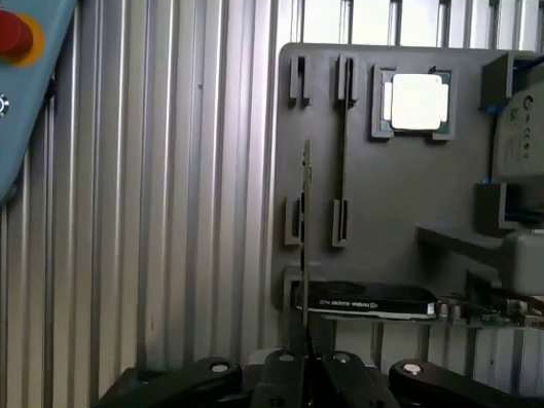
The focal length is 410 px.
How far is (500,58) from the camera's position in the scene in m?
0.29

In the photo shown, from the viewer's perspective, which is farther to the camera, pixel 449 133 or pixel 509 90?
pixel 449 133

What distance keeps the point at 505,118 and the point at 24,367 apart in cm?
43.7

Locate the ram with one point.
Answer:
(306, 227)

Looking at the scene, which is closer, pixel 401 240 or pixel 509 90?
pixel 509 90

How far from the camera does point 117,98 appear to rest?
0.34 metres

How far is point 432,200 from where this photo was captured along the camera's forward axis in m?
0.32

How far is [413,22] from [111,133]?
264 mm

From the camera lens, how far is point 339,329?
0.34 m

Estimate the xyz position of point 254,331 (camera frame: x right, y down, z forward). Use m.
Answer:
(-0.015, 0.107, 0.337)

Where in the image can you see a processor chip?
(415, 102)

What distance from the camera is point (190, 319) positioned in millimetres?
336

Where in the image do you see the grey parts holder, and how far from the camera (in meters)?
(394, 195), 0.324 meters

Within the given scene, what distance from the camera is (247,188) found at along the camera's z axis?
335 mm

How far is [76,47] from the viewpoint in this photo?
1.094 ft

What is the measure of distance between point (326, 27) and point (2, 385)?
407 millimetres

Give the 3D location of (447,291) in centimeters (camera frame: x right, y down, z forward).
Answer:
(14.3, 7.1, 32.7)

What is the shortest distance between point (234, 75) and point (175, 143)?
0.07 metres

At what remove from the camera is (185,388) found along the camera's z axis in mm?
91
